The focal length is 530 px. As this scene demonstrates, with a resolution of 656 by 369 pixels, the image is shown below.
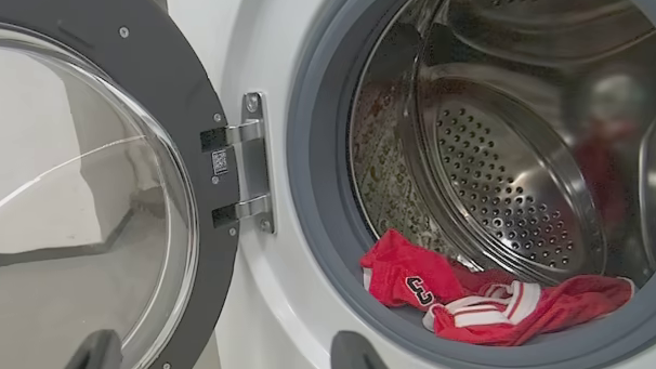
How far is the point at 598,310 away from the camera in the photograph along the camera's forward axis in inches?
18.43

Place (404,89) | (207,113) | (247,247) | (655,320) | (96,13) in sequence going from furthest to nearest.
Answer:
(404,89) → (247,247) → (207,113) → (96,13) → (655,320)

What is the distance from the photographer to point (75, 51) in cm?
40.9

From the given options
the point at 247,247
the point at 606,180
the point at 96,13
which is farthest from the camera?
the point at 606,180

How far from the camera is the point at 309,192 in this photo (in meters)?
0.52

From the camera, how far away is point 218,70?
0.53 metres

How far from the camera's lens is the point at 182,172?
18.93 inches

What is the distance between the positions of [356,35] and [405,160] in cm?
37.3

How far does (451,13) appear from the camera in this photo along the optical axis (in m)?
0.79

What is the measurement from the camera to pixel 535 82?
74.7 cm

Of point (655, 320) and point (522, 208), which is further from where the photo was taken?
point (522, 208)

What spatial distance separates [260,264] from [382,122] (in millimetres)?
305

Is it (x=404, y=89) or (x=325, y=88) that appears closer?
(x=325, y=88)

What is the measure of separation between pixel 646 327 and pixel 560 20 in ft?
1.45

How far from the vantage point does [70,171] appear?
40.7 centimetres

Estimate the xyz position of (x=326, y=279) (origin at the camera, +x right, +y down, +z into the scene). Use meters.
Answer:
(-0.002, 0.093, 0.531)

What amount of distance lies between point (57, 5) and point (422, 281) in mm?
385

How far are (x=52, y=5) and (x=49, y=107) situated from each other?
7.3cm

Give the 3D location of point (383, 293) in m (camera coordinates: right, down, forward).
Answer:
(0.050, 0.100, 0.503)

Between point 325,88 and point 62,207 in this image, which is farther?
point 325,88

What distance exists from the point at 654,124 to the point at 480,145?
0.665ft

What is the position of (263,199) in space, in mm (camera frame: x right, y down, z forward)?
(-66, 14, 545)

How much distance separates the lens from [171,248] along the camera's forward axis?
482mm
